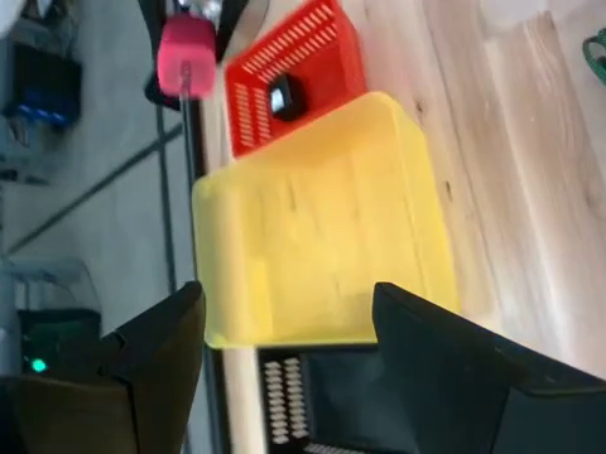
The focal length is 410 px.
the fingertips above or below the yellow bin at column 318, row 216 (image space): below
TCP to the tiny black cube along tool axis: 34.6 cm
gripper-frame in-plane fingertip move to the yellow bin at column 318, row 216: 5.4 cm to the right, 7.4 cm down
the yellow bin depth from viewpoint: 42.2 cm
